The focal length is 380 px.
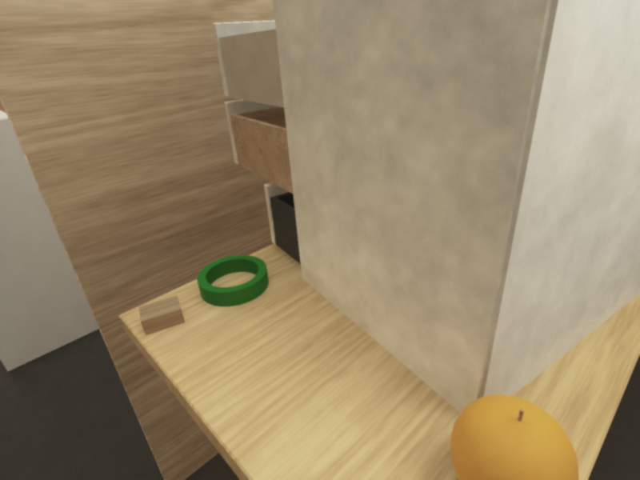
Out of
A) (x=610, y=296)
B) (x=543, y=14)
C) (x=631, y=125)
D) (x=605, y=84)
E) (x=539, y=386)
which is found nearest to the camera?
(x=543, y=14)

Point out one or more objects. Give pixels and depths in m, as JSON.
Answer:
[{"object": "block", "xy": [161, 315], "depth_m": 0.473}]

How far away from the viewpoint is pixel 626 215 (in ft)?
1.167

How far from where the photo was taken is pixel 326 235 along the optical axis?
0.462 m

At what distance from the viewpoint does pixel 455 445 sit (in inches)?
10.70

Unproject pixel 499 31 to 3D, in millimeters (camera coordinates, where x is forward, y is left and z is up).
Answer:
(216, -102, 118)

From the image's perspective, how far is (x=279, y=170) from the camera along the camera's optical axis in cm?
54.9

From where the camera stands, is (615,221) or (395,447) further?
(615,221)

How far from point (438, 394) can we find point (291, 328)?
18.4 centimetres

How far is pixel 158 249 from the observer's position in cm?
71.3

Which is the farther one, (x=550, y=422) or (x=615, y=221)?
(x=615, y=221)

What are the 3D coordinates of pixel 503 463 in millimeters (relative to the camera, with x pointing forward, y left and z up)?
(241, -117, -142)

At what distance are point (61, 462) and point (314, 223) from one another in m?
1.043

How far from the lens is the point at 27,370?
130.8cm

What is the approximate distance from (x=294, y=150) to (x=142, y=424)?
2.277ft

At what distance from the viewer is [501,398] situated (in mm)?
277

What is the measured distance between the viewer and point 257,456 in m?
0.325

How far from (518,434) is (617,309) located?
0.307 m
